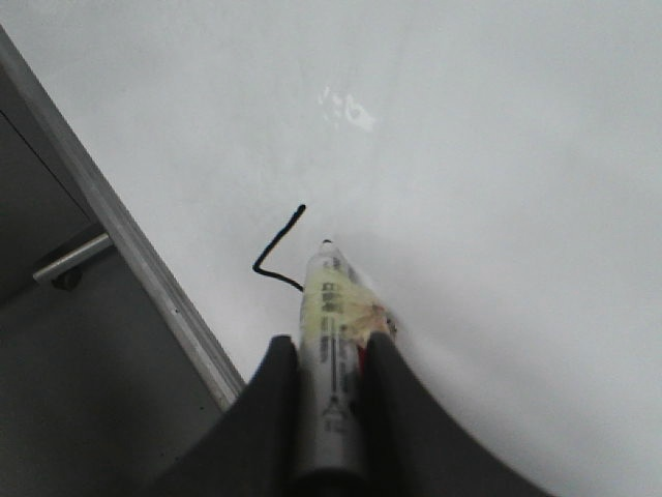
Of the spot at pixel 419,297 and the spot at pixel 575,318, the one in front from the camera's view is the spot at pixel 575,318.
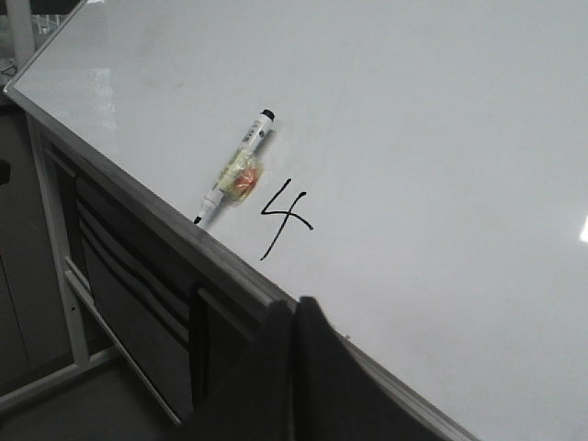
Of the spot at pixel 183,143 and the spot at pixel 155,378, the one in front from the camera's view is the spot at pixel 183,143.
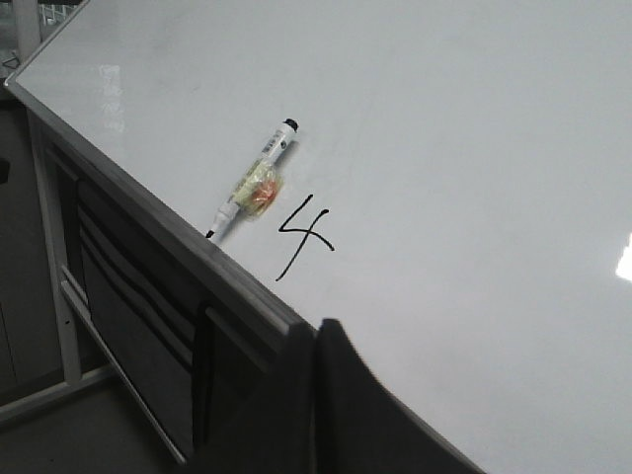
Of the spot at pixel 568,171 and the spot at pixel 241,181, the one in front from the camera's view is the spot at pixel 568,171.
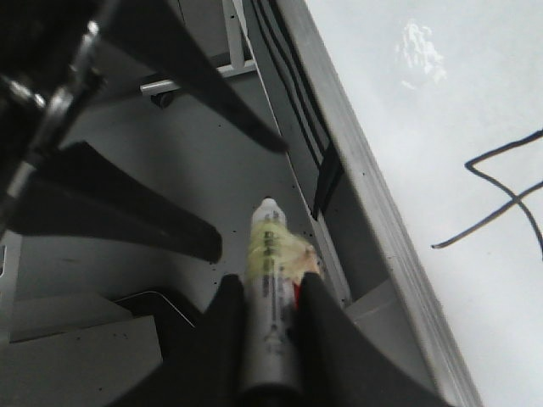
Of the spot at pixel 290,48 and the spot at pixel 389,211, the one in front from the camera's view is the spot at pixel 389,211.
